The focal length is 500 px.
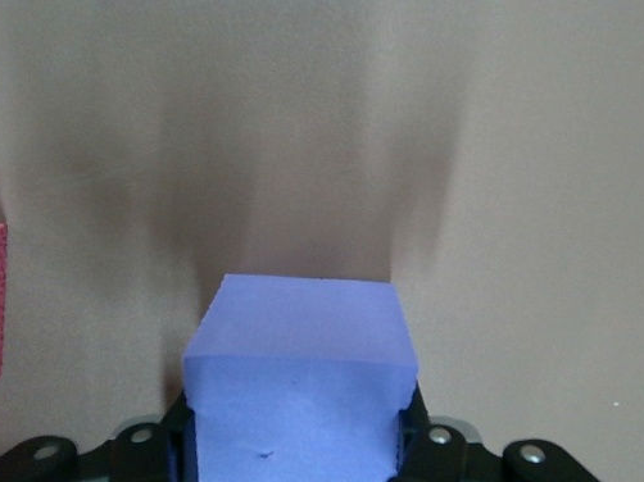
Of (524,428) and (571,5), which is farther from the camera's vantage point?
(524,428)

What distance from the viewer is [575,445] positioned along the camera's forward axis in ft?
0.707

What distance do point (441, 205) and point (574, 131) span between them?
53mm

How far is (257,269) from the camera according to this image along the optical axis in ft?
0.578

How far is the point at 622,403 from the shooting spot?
21.1 centimetres

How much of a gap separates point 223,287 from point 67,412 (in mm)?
82

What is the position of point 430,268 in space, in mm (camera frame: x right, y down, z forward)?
(40, 10, 182)

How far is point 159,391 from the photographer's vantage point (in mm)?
188

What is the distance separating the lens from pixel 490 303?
189 mm

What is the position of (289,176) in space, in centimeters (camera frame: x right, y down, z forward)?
(-1.1, -2.2, 16.7)

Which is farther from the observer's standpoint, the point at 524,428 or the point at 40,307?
the point at 524,428

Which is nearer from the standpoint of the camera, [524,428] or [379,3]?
[379,3]

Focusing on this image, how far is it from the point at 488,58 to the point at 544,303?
0.314 ft

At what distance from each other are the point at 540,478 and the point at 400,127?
0.358 ft

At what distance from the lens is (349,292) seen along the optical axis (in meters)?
0.167

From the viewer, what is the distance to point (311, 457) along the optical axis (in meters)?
0.131

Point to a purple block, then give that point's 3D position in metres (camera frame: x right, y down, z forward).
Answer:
[300, 357], at (-0.005, 0.028, 0.122)

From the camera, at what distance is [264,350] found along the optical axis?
0.124 meters
